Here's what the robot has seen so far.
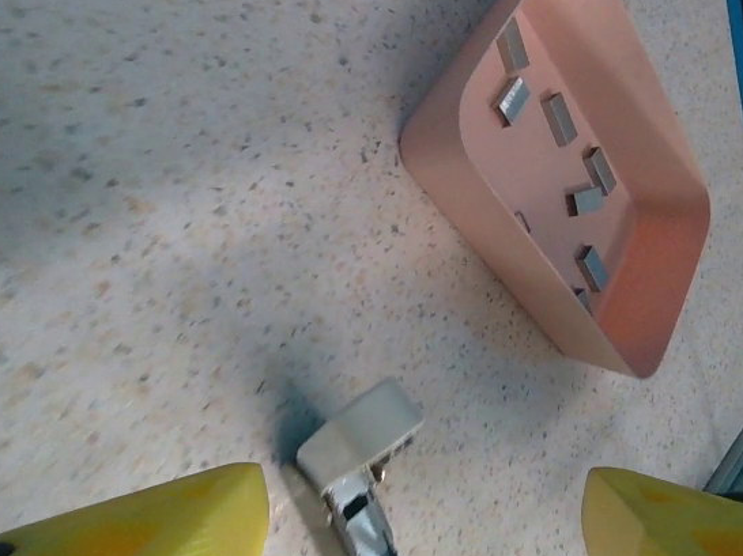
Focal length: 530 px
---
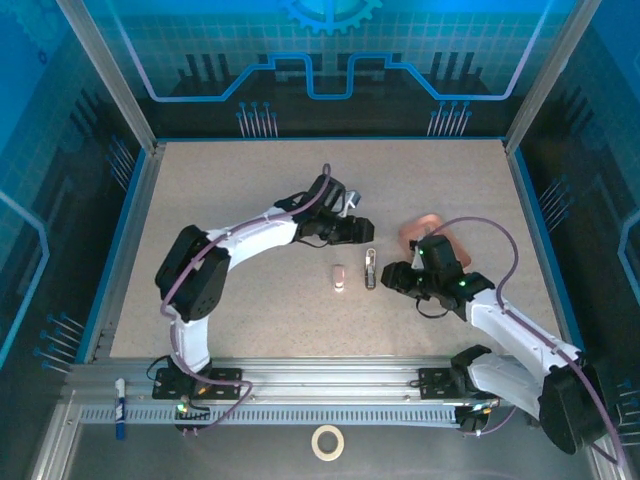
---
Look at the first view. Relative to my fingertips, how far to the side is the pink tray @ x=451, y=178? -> right 10 mm
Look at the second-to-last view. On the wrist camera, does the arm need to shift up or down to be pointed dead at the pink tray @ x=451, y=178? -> up
